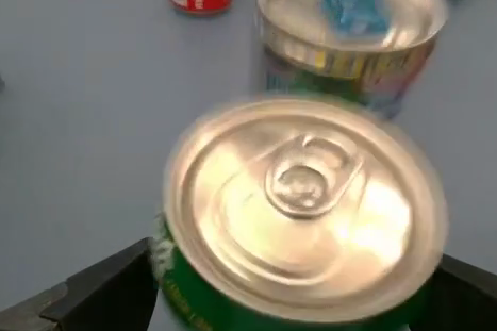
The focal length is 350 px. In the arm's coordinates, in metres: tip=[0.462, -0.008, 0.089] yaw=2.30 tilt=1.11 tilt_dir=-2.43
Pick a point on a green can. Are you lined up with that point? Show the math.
Green can: pixel (302, 255)
Where the gripper would land if lowered straight down: (273, 254)
Offset right in the picture ≈ 0.001 m
Offset up in the picture ≈ -0.024 m
Picture right, in the arm's axes = (cos(yaw), sin(yaw)) = (cos(2.30), sin(2.30)) = (-0.666, 0.746)
Picture up, in the arm's axes = (-sin(yaw), cos(yaw)) = (-0.746, -0.666)
Move = offset right × picture right + offset up × picture up = 0.001 × (-0.666, 0.746) + (-0.024) × (-0.746, -0.666) = (0.017, 0.017) m
Goal = tip + move = (0.462, -0.008) + (0.017, 0.017) = (0.479, 0.009) m
Distance to move = √(0.017² + 0.017²) = 0.024 m
Lined up (within 0.02 m)? 0.024 ≥ 0.02, so no
